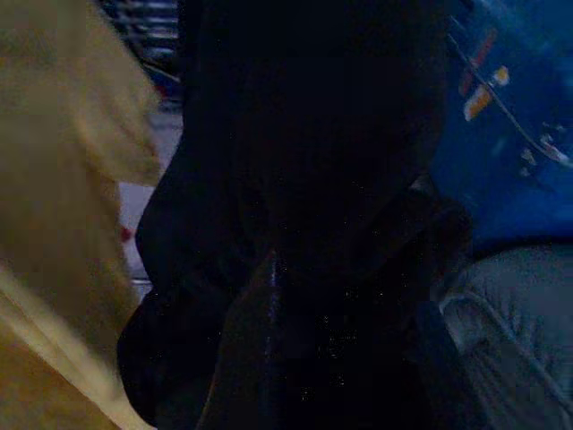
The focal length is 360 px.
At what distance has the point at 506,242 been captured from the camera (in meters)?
0.362

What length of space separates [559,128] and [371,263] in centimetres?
31.8

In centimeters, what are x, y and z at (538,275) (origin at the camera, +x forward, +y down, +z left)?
(30.8, 5.5, -21.4)

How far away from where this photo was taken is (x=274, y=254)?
0.210ft

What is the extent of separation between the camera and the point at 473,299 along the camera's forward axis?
35.5 cm

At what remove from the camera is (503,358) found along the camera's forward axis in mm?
323

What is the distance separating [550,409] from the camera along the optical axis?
276 mm

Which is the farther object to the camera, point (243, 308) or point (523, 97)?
point (523, 97)

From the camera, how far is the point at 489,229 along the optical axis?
14.61 inches

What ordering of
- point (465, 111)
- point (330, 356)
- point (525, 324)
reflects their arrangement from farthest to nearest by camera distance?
point (465, 111)
point (525, 324)
point (330, 356)

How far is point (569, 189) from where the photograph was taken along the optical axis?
29.4 cm

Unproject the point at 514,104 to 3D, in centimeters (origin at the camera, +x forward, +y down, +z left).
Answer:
(33.4, -9.8, -21.1)

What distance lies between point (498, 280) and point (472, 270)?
1.62 inches

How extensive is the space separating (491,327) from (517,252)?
0.078 m

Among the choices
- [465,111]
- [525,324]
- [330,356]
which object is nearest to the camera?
[330,356]

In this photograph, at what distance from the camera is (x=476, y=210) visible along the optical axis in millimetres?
386

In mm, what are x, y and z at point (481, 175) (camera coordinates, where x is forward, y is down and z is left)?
(378, -37, -203)

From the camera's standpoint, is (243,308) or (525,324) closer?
(243,308)

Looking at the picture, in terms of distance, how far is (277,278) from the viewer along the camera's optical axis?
0.062 meters

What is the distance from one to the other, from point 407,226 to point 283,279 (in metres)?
0.023

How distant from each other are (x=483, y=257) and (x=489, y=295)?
0.061m

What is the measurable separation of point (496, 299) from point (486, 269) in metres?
0.039

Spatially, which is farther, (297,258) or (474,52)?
(474,52)
